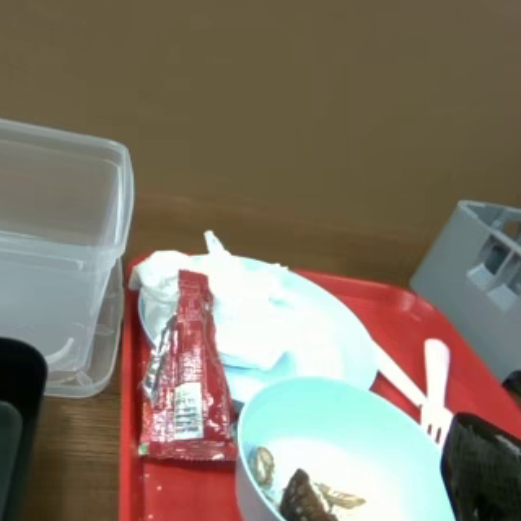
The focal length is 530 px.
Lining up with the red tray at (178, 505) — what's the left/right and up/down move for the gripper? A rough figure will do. 0.01 meters to the left and 0.17 meters down
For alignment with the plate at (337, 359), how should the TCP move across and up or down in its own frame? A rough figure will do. 0.11 meters to the right and 0.18 meters down
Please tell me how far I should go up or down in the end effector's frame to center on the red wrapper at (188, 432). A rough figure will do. 0.15 meters down
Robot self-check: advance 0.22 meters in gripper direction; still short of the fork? yes
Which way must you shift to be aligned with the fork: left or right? right
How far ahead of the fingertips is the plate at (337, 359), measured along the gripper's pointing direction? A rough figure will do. 0.26 meters
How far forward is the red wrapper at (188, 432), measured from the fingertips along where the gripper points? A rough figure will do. 0.15 meters
